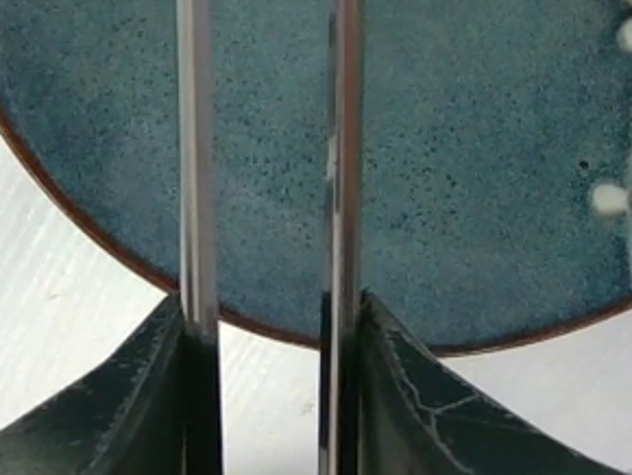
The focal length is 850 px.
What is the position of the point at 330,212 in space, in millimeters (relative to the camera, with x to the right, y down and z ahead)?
(3, -6, 207)

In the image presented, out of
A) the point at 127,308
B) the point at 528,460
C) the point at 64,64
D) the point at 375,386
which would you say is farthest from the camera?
the point at 127,308

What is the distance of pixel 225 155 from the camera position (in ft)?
0.660

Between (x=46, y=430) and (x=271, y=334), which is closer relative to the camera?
(x=46, y=430)

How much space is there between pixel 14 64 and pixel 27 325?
0.273 feet

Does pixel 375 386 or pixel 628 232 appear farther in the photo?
pixel 628 232

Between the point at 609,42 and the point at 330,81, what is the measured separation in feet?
0.218

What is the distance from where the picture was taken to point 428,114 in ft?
0.673

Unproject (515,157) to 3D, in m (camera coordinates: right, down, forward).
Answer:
(0.049, -0.020, 0.209)

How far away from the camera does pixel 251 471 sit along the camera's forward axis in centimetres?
25.9

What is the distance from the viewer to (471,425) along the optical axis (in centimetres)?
8.9

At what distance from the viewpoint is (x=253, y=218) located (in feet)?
0.674

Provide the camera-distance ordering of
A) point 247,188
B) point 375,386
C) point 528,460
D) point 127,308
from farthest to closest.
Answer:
1. point 127,308
2. point 247,188
3. point 375,386
4. point 528,460

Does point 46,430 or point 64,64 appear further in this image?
point 64,64

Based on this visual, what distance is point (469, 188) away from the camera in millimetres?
211

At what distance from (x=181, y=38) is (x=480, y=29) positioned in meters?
0.069

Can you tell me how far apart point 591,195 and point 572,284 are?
0.074ft

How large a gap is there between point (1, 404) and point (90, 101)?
0.103 m

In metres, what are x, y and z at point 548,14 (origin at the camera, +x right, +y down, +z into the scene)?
(0.054, -0.052, 0.198)

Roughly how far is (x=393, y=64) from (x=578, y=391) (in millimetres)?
118

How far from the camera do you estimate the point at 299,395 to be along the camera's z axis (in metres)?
0.248

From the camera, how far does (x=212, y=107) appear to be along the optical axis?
0.197 meters

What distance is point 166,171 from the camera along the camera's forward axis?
7.78 inches
